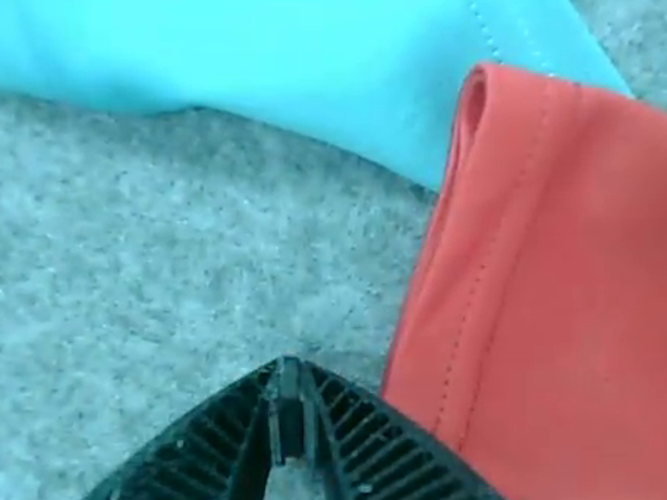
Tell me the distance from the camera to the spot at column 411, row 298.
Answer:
121 millimeters.
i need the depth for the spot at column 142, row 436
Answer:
128 millimeters.
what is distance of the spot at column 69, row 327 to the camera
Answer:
126 millimeters.
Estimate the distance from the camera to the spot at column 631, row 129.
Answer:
115 millimeters.
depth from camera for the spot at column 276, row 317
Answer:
128 millimeters.
